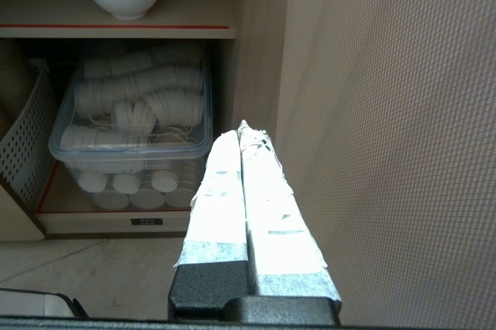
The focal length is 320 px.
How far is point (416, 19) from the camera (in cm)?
11.5
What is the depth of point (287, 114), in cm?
23.9
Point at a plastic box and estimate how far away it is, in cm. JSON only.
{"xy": [135, 169], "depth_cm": 62.0}
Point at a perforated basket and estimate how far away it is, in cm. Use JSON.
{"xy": [22, 160], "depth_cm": 68.3}
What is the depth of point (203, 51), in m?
0.810
